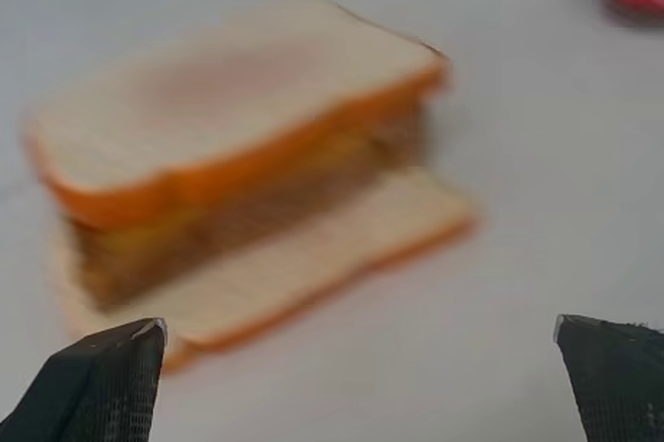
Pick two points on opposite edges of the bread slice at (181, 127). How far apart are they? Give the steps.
Physical span ≈ 13.4 cm
Opposite edges: (46, 184), (403, 36)
Apparent span = √((403 - 46)² + (184 - 36)²) = 386 px
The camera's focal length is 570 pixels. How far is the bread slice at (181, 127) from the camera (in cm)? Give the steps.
Depth = focal length × physical span / apparent span = 570 × 13.4 / 386 = 19.8 cm
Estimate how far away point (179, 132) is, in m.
0.192
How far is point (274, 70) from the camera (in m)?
0.207
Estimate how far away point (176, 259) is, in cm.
18.5
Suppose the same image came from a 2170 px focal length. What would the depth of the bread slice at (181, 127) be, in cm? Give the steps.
Depth = focal length × physical span / apparent span = 2170 × 13.4 / 386 = 75.3 cm
